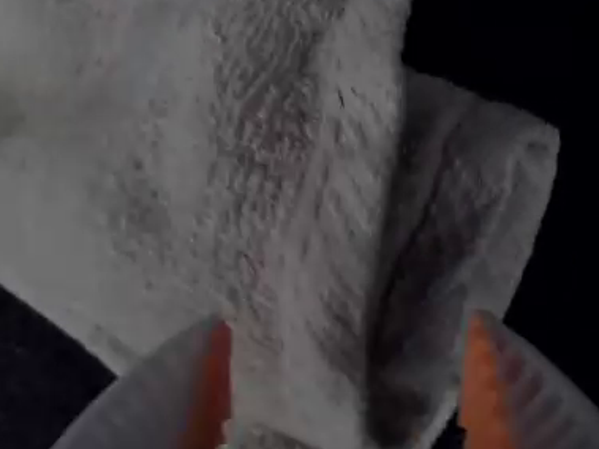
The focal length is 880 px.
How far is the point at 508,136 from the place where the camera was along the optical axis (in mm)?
133

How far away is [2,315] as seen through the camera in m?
0.257

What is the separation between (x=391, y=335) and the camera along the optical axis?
0.453 ft

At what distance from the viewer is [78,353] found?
237 millimetres

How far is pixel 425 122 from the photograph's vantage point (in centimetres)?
13.7

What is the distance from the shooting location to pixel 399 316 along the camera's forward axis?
0.137 m

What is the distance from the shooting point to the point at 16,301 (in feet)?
0.830

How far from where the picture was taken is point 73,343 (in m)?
0.239

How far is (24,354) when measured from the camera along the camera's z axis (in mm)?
251

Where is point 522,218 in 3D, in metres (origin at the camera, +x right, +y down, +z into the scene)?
(0.036, -0.001, 0.137)

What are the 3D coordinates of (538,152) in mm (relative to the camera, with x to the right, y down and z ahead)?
(38, -11, 136)
